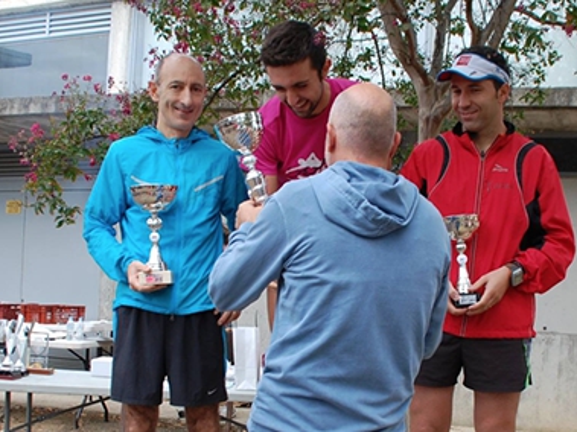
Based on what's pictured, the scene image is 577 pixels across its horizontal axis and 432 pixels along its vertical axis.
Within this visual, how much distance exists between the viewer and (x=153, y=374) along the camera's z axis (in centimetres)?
318

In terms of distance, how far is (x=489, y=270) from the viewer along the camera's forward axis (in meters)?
3.03

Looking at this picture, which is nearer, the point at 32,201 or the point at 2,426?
the point at 2,426

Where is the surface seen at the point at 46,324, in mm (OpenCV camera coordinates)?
(-2723, 1226, 10121)

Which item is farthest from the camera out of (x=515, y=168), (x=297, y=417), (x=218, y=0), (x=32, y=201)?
(x=32, y=201)

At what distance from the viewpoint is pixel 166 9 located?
5.72 m

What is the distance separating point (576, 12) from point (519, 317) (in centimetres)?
230

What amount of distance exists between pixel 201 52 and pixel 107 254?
285 cm

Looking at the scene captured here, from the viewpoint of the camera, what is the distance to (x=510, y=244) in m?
3.03

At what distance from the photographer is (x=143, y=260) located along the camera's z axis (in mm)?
3188

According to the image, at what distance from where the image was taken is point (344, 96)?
2345mm

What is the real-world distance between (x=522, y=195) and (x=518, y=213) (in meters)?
0.07

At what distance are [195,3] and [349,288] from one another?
356cm

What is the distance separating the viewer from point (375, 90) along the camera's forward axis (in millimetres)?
2369

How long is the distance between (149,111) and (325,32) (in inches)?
50.9

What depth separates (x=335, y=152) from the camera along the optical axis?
7.81 feet

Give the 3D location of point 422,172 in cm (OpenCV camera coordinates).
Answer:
(49, -16, 323)

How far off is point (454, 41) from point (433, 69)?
2.90 metres

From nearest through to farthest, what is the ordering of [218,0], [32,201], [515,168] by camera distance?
[515,168] < [218,0] < [32,201]

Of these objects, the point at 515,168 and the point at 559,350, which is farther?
the point at 559,350

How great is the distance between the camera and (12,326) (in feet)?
25.1

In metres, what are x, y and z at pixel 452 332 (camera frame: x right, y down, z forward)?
(0.57, 0.40, 3.03)
